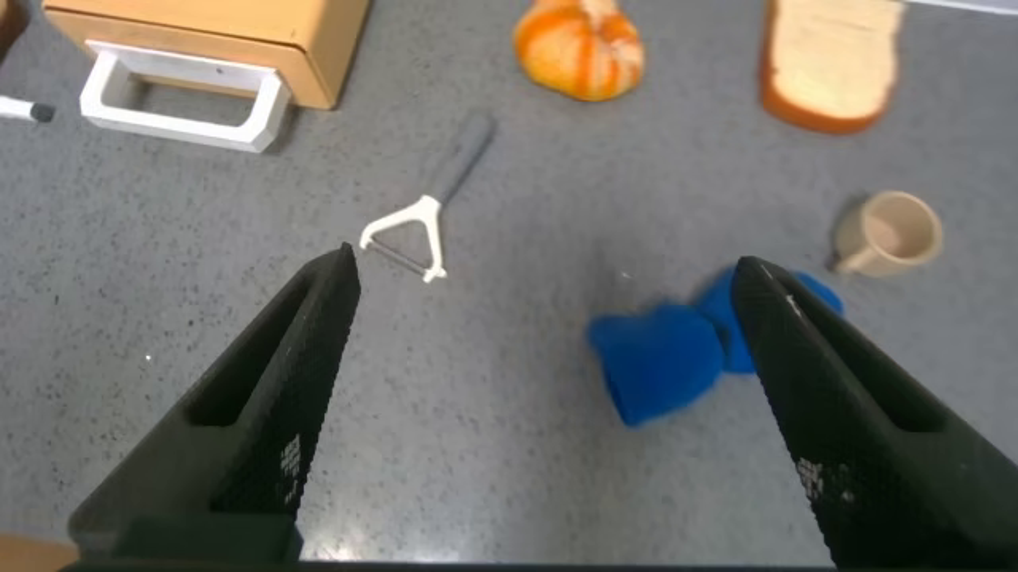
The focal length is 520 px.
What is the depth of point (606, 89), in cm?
41.5
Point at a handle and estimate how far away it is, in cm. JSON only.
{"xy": [121, 61], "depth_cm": 39.5}
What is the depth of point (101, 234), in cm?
39.9
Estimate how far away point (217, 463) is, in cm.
6.9
